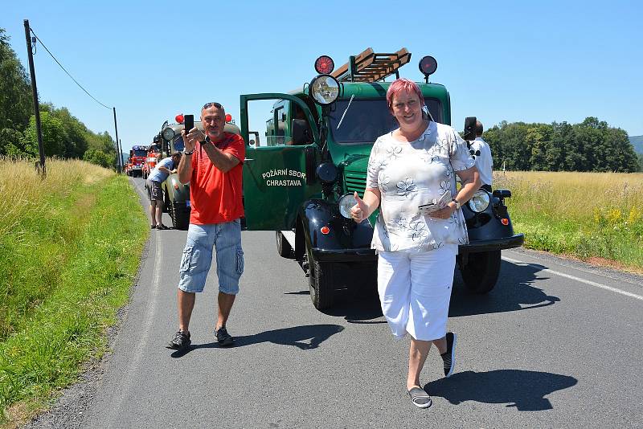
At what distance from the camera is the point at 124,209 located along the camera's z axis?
55.3ft

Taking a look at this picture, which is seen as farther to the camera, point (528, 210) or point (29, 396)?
point (528, 210)

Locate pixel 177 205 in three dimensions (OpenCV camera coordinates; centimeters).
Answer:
(-321, -21, 1273)

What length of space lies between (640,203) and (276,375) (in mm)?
10869

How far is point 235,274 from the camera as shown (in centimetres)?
483

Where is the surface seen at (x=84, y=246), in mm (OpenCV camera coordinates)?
(-4430, 594, 10695)

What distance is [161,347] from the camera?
4832mm

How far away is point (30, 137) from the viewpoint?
40.1 m

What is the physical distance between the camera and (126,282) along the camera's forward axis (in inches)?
292

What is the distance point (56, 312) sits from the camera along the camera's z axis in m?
6.16

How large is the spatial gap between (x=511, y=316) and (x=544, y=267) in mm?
2620

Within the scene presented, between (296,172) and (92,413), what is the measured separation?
147 inches

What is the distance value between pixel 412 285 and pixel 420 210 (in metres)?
0.48

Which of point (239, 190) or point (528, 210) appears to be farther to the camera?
point (528, 210)

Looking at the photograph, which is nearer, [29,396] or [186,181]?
[29,396]

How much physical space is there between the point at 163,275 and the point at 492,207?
4.54 metres

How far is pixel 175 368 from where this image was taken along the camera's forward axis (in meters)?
4.33

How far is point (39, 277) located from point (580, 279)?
734 cm

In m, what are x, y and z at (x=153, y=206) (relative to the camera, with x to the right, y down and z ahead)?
(-3.98, -0.18, 13.50)

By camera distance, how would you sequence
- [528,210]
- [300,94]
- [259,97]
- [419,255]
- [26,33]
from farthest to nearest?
[26,33]
[528,210]
[300,94]
[259,97]
[419,255]

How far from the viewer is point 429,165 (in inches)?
134

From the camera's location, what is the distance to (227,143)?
4.65 metres

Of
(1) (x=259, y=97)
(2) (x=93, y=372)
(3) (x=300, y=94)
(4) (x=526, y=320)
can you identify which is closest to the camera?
(2) (x=93, y=372)
